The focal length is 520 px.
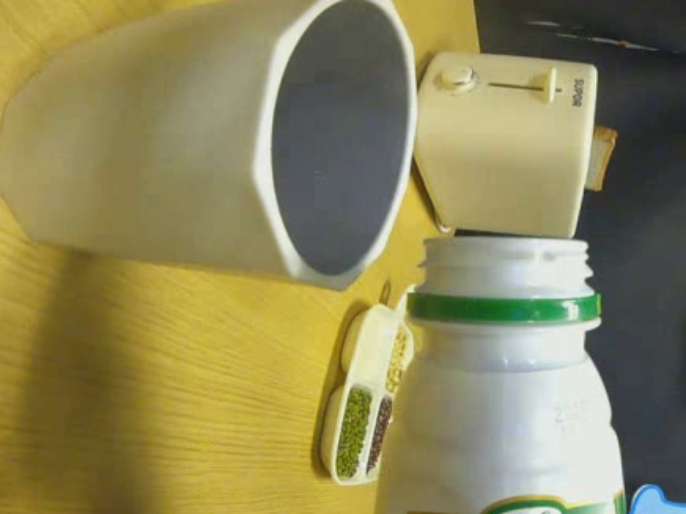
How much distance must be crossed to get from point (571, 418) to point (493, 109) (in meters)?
0.381

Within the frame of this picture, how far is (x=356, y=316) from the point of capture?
0.398m

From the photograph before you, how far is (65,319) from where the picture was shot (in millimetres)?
166

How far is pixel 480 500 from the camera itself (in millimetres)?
77

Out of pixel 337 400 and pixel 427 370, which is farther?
pixel 337 400

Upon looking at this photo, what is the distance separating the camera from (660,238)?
25.59 inches

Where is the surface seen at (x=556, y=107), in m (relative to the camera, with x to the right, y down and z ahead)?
(0.165, -0.149, 0.389)

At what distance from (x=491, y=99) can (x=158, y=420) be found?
0.368m

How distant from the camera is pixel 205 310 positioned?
0.250 meters

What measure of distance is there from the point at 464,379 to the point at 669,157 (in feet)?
2.595

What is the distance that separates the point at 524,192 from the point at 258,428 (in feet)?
1.101

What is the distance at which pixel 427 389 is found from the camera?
3.60 inches

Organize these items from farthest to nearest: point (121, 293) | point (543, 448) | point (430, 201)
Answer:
point (430, 201)
point (121, 293)
point (543, 448)

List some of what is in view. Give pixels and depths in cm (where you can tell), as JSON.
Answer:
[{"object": "white cup", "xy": [216, 142]}, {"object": "white plastic bottle", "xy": [502, 448], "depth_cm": 7.9}, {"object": "cream toaster-like box", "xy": [507, 142], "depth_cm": 40.7}]

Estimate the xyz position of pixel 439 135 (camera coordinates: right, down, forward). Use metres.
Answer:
(0.076, -0.120, 0.428)

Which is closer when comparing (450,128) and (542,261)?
(542,261)

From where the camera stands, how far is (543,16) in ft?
2.418

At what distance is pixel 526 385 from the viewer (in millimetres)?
82
